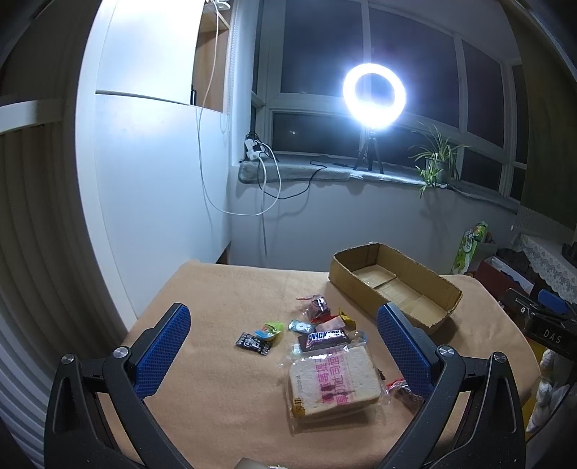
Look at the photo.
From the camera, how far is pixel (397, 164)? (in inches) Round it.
It's roughly 58 in from the lens.

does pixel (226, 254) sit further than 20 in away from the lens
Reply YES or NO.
YES.

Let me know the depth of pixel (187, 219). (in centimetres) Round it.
It's roughly 53 cm from the lens.

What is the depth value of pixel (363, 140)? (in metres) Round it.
1.45 m, roughly.

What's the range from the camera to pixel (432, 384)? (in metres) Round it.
Approximately 0.05 m.

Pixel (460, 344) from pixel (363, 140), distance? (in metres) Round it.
approx 1.48 m

